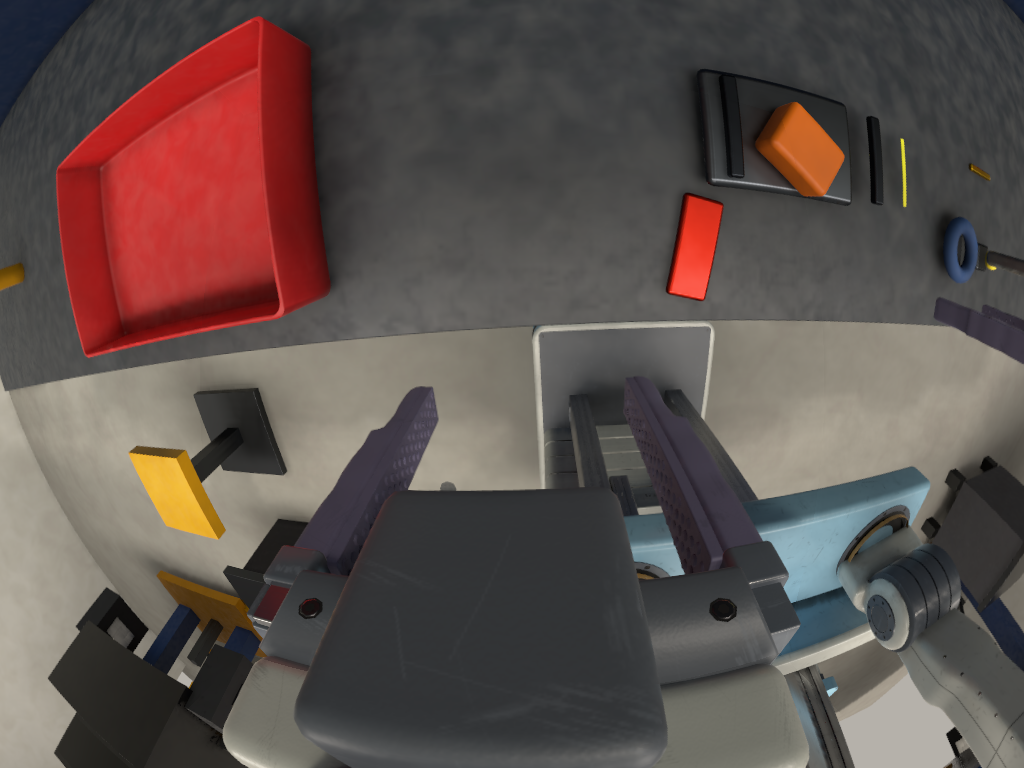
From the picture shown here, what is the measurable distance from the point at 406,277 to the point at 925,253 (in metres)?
0.782

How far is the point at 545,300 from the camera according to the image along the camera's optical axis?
44.2cm

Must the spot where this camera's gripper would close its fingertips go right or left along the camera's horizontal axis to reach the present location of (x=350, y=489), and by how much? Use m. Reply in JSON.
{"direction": "left", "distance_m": 0.052}

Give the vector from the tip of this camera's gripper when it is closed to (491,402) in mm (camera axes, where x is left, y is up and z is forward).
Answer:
(83, -61, 1291)

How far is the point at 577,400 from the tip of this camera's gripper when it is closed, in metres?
0.998

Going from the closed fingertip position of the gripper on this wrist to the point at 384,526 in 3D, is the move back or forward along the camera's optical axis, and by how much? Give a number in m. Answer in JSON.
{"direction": "back", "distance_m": 0.124}

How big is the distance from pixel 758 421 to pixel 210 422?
250.5 centimetres

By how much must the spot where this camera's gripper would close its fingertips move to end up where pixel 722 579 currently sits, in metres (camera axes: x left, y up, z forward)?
(-0.028, -0.026, -0.114)

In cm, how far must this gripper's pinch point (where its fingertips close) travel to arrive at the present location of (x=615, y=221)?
31.6

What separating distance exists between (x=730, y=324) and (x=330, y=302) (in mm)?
1317

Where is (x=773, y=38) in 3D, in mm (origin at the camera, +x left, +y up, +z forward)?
(-323, 427, 280)

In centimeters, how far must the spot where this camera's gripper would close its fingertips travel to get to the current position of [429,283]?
31.6

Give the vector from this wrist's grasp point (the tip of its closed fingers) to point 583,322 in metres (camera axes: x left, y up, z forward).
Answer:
(-0.075, 0.077, 0.281)

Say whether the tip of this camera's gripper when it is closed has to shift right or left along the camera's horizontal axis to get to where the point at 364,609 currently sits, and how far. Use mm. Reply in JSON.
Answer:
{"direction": "left", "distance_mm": 22}

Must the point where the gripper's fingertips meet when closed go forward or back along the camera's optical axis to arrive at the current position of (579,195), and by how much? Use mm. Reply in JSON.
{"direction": "forward", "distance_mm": 224}

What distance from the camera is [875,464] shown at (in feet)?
4.896

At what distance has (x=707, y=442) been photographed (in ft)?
2.875

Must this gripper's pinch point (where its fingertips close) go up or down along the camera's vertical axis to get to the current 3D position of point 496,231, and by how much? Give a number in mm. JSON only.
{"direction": "up", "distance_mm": 174}

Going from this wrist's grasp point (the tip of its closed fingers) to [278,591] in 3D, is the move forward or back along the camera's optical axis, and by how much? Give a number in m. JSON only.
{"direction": "back", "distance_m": 0.103}

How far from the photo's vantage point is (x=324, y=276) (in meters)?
0.425
